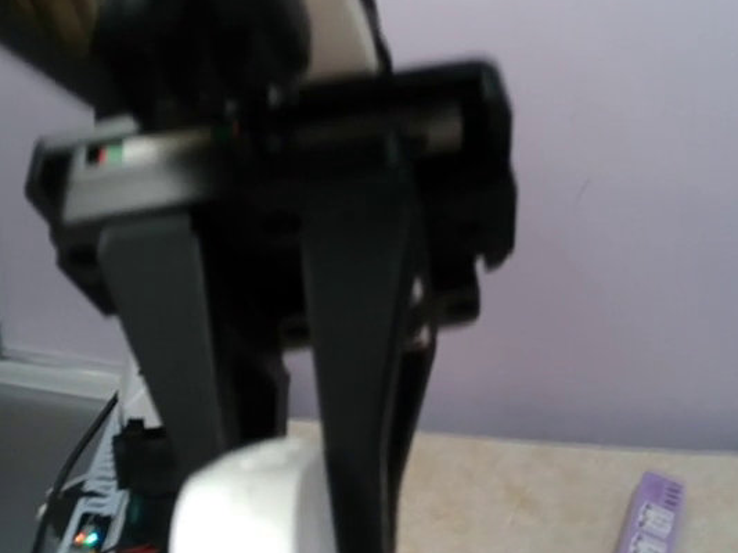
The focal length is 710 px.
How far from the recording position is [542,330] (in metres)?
0.773

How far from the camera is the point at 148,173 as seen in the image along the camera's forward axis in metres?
0.132

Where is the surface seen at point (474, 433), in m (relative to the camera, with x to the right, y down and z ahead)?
(0.127, 0.189, 0.838)

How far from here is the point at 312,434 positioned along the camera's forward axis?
74.8 cm

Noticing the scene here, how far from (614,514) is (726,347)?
25.4 centimetres

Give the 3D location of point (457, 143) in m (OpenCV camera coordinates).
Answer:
(0.018, -0.027, 0.141)

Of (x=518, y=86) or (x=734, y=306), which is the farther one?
(x=734, y=306)

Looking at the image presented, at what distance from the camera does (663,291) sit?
75.3cm

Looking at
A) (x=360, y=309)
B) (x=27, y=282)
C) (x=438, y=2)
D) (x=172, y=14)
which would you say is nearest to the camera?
(x=172, y=14)

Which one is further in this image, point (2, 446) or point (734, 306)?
point (734, 306)

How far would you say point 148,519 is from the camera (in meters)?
0.577

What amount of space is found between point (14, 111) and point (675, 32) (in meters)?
0.652

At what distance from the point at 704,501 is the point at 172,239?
0.786m

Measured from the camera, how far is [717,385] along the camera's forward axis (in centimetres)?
81.9

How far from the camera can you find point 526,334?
77.4 centimetres

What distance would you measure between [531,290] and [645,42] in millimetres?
281

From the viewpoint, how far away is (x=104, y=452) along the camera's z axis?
2.201ft

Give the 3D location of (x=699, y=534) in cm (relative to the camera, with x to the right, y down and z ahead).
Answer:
(35.4, 27.7, 68.9)

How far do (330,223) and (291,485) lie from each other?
0.049 meters

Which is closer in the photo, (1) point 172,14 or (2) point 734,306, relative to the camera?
(1) point 172,14

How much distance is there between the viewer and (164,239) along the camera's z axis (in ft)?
0.410

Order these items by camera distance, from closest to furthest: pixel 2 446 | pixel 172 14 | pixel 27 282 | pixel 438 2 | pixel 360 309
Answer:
1. pixel 172 14
2. pixel 360 309
3. pixel 438 2
4. pixel 2 446
5. pixel 27 282

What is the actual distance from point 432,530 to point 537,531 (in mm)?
109
